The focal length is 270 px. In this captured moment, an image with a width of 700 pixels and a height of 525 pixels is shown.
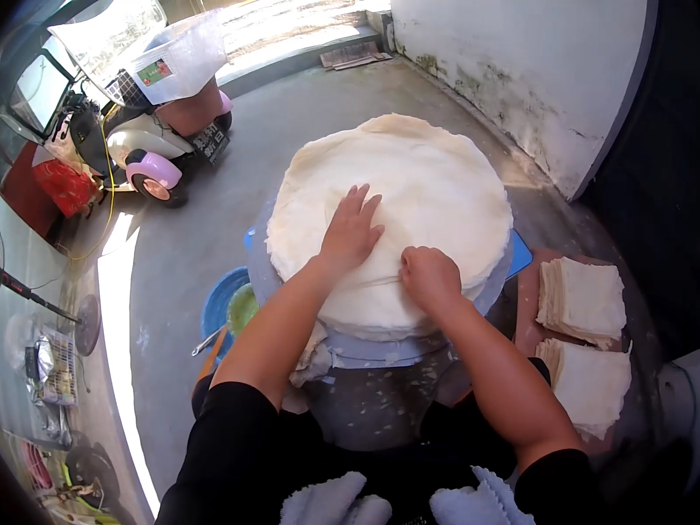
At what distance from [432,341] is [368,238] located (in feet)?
0.750

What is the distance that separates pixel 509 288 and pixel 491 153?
2.330 feet

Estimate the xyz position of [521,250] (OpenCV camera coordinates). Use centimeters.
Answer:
(38.7, -2.3, 52.0)

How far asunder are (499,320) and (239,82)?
233.3 centimetres

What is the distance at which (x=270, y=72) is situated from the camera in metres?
1.711

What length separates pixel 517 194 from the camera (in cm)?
101.1

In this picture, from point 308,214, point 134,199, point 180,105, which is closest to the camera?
point 308,214

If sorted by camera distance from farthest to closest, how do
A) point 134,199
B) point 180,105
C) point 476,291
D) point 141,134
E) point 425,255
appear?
point 134,199, point 141,134, point 180,105, point 476,291, point 425,255

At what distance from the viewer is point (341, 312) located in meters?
0.473

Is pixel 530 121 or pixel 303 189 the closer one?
pixel 303 189

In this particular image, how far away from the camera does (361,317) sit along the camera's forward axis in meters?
0.455

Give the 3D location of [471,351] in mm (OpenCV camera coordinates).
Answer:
(155, 116, 309)

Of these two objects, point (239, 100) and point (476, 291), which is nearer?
point (476, 291)

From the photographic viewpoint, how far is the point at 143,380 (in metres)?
0.824

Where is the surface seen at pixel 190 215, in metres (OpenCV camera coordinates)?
(-0.849, -0.239, 1.230)

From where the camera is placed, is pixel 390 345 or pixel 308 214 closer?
pixel 390 345

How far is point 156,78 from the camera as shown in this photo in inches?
24.98

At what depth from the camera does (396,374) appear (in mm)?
772

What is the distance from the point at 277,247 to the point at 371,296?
0.212m

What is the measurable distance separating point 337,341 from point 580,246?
1070 mm

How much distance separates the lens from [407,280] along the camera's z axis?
0.418 metres

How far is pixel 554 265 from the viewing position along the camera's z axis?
56.5 cm

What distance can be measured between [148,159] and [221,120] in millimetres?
550
